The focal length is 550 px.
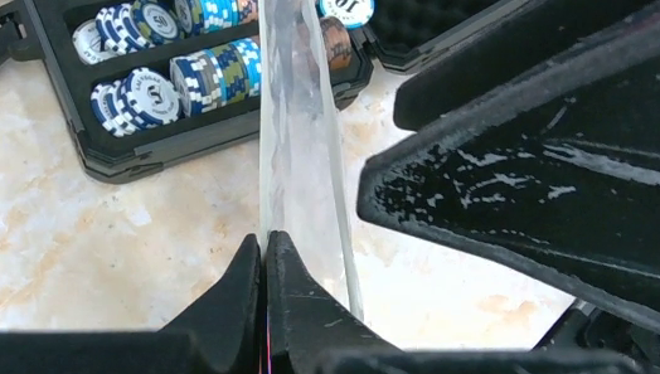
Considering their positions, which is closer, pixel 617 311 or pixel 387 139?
pixel 617 311

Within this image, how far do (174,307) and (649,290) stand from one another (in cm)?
29.3

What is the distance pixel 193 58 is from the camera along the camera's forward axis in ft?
1.070

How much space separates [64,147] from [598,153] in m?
0.336

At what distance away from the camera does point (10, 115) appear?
33.8 centimetres

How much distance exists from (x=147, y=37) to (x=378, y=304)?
0.240 meters

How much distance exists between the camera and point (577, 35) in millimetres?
129

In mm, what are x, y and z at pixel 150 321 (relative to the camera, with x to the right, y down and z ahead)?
(-113, 84, 331)

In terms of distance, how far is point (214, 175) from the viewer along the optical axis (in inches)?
14.88

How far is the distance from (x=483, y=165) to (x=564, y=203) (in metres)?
0.015

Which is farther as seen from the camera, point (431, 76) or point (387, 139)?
point (387, 139)

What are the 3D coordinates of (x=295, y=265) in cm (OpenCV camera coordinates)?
(-0.8, 1.7, 11.8)

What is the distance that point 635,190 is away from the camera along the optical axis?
0.299 feet

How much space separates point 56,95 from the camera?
328mm

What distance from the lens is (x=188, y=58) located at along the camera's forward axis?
0.326 meters

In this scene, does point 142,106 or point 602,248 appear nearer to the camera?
point 602,248

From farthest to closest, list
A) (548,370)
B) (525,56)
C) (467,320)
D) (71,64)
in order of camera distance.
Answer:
1. (467,320)
2. (71,64)
3. (525,56)
4. (548,370)

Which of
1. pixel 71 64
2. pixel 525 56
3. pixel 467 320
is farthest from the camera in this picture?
pixel 467 320

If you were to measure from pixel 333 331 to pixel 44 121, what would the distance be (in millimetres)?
331

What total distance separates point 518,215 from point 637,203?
0.018 m

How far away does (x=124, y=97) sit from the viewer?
315 millimetres

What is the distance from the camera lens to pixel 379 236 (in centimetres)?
41.2

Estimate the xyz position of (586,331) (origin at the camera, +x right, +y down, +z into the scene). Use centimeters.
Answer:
(19.3, 11.0, 43.9)
